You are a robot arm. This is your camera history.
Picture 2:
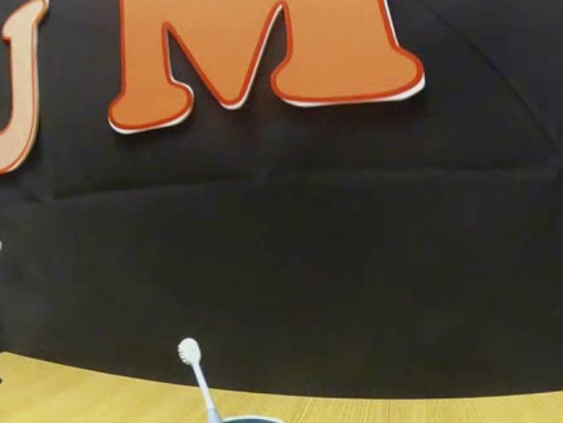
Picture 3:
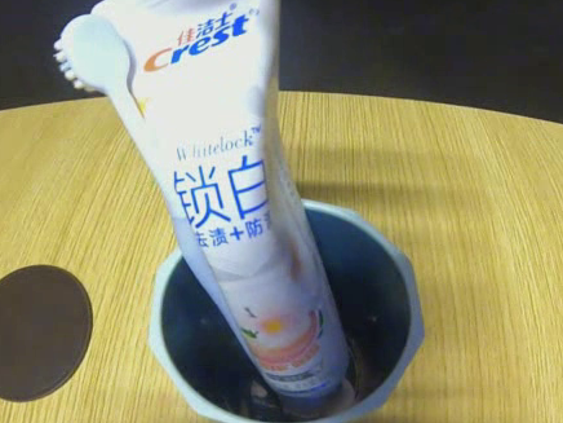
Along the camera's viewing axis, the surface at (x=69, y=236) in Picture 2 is 55 cm out.
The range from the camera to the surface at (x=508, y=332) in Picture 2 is 39 cm.
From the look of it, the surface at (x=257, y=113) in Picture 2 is 43 cm from the camera.
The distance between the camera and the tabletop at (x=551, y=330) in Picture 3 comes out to 19 cm.
